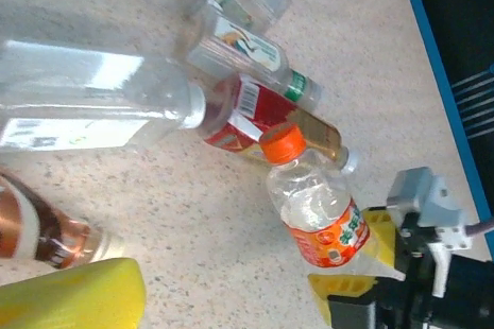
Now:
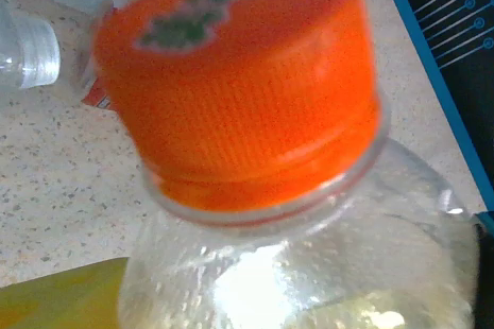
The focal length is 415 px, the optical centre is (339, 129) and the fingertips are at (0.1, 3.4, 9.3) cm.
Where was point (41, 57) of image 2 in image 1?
[195, 110]
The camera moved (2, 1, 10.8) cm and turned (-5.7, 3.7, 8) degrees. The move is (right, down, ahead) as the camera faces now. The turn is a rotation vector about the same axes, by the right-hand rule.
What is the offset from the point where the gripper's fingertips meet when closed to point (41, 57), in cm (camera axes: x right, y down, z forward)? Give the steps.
In image 1: (195, 110)
Lens distortion: small
With the camera's turn undone = (195, 110) rotated by (5.7, -3.7, -8) degrees = (159, 90)
Disparity in x = 159 - 41 = 118 px
Pixels from centre = 159 - 339 = -180 px
Depth = (focal length * move right - pixels from centre * move ahead) / disparity = (415 * 2 - (-180) * 10.8) / 118 = (830 - (-1944)) / 118 = 2774 / 118 = 23.5 cm
Right of the camera ~ -17.1 cm
Down from the camera ~ -4.1 cm
Offset = (right, down, depth) - fingertips = (-17.1, -4.1, 23.5) - (0.1, 3.4, 9.3) = (-17.2, -7.5, 14.2) cm
Between the fingers? no
